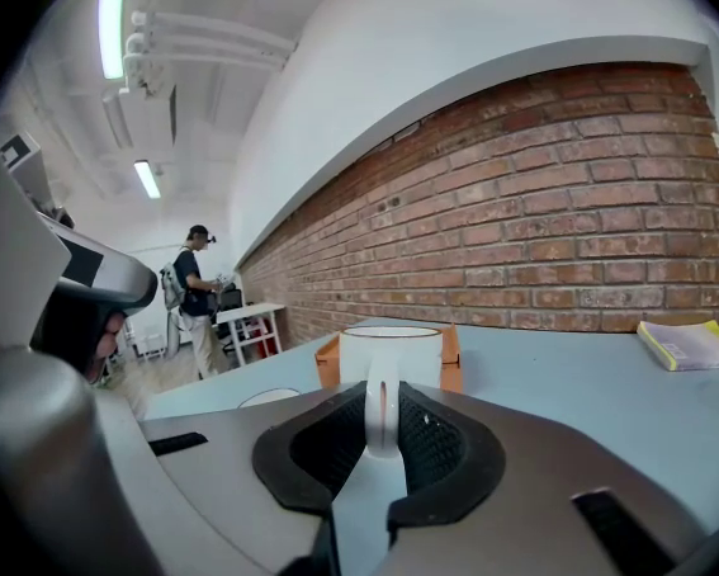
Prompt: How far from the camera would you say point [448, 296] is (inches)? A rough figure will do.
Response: 21

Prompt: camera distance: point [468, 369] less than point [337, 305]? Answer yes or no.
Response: yes

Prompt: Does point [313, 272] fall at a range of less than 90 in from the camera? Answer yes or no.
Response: yes

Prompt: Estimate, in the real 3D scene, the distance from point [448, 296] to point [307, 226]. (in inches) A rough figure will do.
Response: 38

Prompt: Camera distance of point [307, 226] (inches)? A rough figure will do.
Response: 46

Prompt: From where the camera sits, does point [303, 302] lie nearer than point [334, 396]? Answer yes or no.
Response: no

